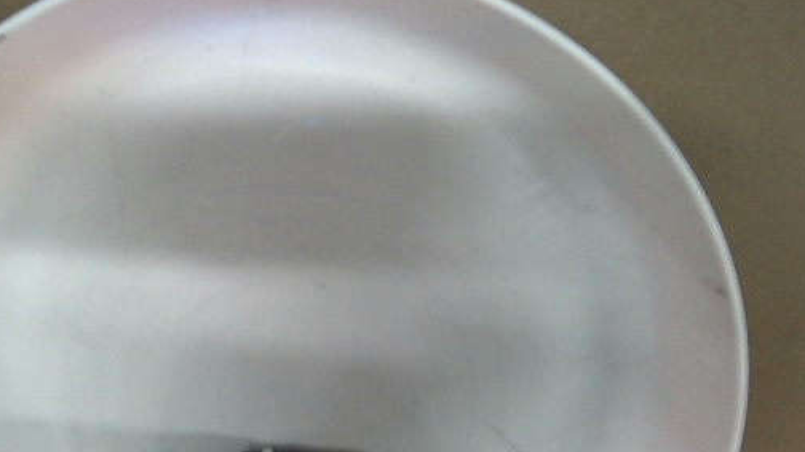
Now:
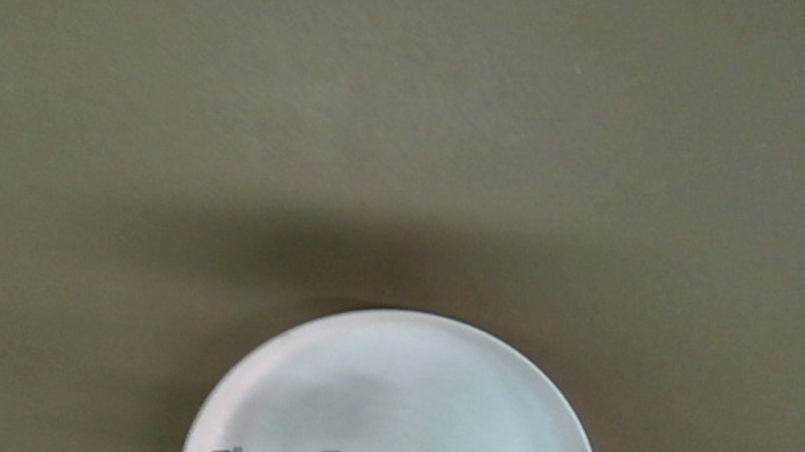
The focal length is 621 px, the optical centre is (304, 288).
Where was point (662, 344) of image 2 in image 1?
out of view
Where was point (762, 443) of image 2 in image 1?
out of view
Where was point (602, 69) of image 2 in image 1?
out of view
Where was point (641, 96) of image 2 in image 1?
out of view
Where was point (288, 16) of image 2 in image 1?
out of view
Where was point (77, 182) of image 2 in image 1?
out of view
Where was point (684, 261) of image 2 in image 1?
out of view
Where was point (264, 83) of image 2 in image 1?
out of view
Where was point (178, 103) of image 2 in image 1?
out of view
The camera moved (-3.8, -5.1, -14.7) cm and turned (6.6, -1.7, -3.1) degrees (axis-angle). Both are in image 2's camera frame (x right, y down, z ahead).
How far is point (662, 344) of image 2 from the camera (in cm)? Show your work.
In image 1: out of view, so can't triangulate
Depth by eye ≈ 26.3 cm
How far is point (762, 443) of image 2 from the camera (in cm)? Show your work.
In image 1: out of view, so can't triangulate
Depth by eye ≈ 26.7 cm
